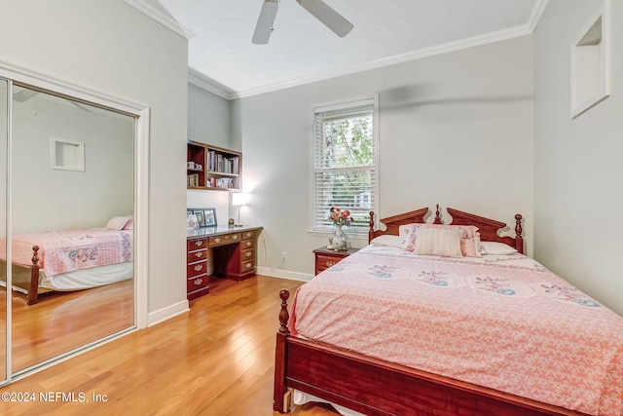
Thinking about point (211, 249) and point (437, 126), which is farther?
point (211, 249)

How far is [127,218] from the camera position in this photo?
8.34 feet

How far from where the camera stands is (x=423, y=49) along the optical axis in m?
3.34

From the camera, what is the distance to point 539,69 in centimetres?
278

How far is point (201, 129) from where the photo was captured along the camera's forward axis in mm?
4242

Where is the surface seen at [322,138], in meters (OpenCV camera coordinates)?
(0.16, -1.00, 4.10)

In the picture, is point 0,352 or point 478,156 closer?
point 0,352

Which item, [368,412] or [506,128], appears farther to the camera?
[506,128]

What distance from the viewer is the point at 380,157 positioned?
364 centimetres

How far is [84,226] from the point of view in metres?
2.26

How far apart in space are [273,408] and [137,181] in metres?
2.17

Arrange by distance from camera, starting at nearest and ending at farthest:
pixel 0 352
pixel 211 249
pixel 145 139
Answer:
pixel 0 352 → pixel 145 139 → pixel 211 249

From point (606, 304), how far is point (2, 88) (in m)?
3.92

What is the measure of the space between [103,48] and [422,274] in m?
3.02

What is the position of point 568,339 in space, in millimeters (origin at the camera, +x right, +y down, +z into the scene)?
(1036, 529, 1138)

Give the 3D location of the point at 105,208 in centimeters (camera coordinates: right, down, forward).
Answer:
(-173, 0, 238)

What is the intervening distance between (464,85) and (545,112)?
35.0 inches

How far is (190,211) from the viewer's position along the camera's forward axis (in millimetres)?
3975

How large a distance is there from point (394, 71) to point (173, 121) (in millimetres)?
2676

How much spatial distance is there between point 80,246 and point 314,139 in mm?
2923

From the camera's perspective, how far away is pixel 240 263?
4.15 m

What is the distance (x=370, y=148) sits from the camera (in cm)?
376

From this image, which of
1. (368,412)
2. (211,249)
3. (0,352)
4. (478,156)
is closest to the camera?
(368,412)
